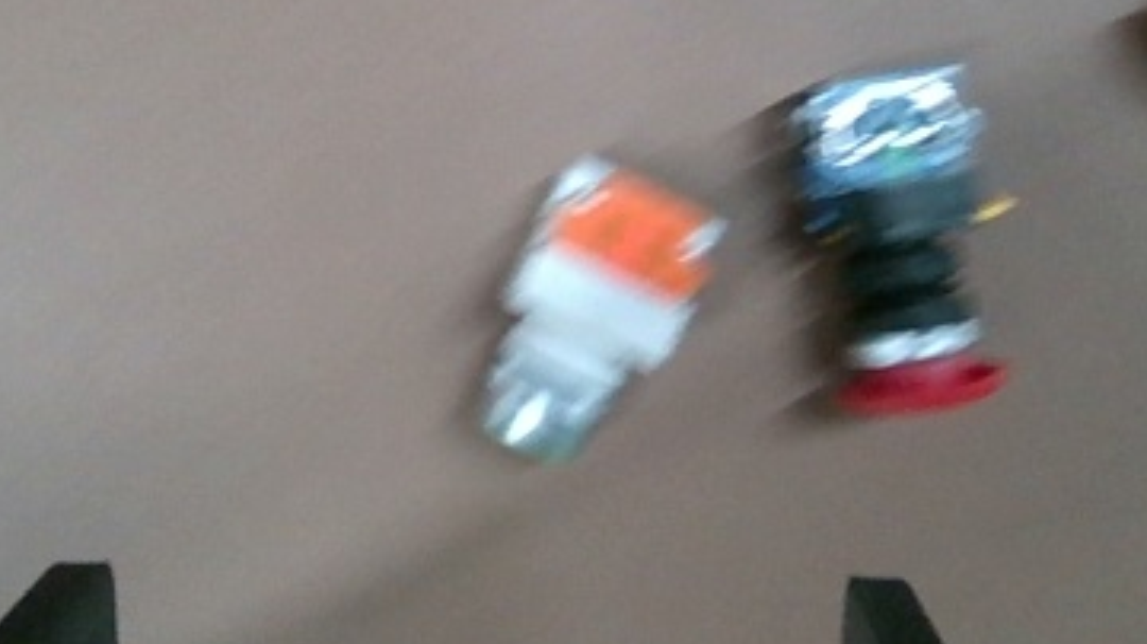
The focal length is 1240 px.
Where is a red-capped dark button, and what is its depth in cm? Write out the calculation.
Pixel: (963, 377)
Opposite edges: (836, 401), (1006, 372)
Size in the image = sqrt((1006 - 836)^2 + (401 - 372)^2) = 172 px
Real size: about 3.9 cm
Distance = focal length * real size / size in the image = 1240 * 3.9 / 172 = 28.1 cm
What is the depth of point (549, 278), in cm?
27.0
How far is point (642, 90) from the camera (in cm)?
30.1
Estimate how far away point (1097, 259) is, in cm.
31.2
